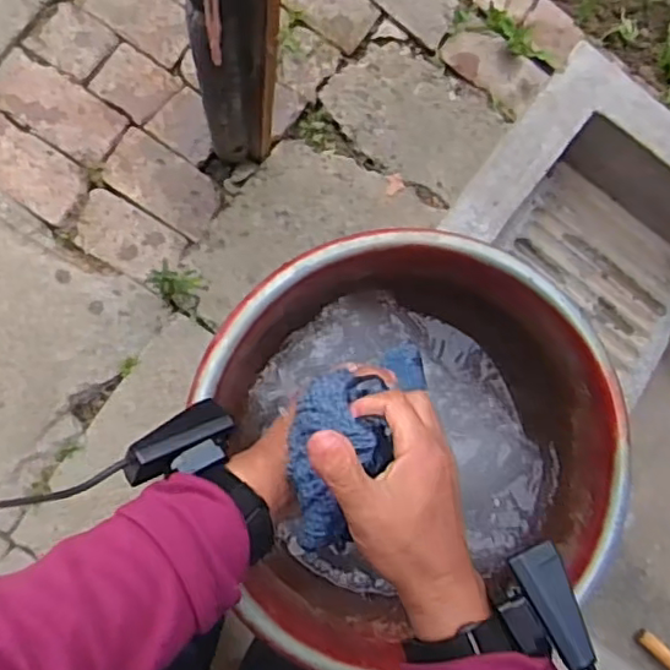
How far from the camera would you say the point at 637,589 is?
2.956 ft

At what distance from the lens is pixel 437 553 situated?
0.409 meters

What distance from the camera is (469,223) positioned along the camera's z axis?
0.719 m

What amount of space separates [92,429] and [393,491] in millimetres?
988

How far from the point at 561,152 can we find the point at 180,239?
2.452ft

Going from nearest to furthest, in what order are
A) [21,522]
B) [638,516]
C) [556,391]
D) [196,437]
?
[196,437] < [556,391] < [638,516] < [21,522]

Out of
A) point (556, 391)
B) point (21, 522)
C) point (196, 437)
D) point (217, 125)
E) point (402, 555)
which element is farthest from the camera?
point (21, 522)

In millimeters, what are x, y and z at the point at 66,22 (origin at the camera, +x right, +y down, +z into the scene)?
(-479, -558, 1291)

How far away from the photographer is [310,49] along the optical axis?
1.352 m

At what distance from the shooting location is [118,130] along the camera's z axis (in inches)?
50.63

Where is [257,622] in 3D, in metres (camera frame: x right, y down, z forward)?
(-0.060, 0.223, 0.556)

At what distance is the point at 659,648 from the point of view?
0.882 metres

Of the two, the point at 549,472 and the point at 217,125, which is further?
the point at 217,125

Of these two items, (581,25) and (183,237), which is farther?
(581,25)

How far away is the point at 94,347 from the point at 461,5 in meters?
0.951

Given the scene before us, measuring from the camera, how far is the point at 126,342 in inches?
50.08

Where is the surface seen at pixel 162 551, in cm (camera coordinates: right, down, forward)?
(-9.5, 11.9, 39.4)

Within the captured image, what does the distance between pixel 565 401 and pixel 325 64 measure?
94.3 centimetres

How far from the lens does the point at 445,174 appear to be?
53.73 inches

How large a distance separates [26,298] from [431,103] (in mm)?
826

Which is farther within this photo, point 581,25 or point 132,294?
point 581,25

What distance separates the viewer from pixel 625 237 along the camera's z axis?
2.741 ft

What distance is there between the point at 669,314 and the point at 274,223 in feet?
2.392
